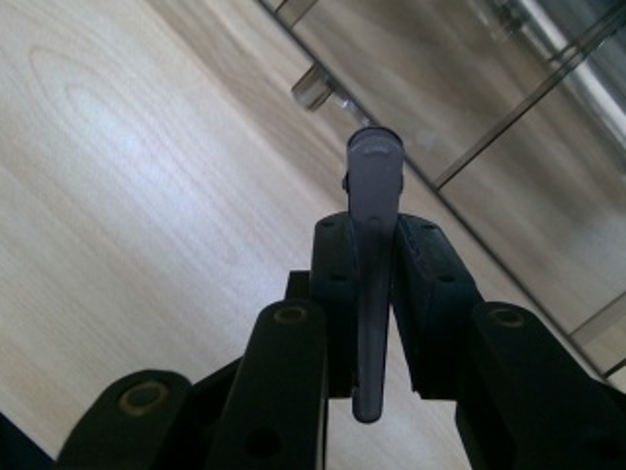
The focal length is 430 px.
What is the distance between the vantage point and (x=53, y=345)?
0.668ft

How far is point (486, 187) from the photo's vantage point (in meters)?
0.174

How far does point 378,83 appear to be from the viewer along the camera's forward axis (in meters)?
0.173

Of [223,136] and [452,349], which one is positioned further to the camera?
[223,136]

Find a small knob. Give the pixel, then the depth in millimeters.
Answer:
(313,89), 128 millimeters

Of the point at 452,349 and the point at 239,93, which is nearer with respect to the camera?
the point at 452,349

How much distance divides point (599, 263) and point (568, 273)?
0.013 metres

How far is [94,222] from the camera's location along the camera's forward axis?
194mm

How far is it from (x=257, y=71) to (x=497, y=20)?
0.100 m

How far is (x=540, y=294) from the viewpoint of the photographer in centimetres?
17.6

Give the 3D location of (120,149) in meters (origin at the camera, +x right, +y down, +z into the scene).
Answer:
(-0.083, -0.037, 0.189)

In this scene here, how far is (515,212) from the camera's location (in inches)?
6.83

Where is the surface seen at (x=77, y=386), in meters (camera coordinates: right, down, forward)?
(-0.110, 0.071, 0.205)

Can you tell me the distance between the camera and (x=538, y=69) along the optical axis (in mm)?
165

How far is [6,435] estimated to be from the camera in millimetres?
260

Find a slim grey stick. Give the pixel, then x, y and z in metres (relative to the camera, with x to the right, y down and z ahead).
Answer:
(372,196), at (0.013, -0.008, 0.089)

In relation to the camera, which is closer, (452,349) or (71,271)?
(452,349)

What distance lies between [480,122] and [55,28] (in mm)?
183
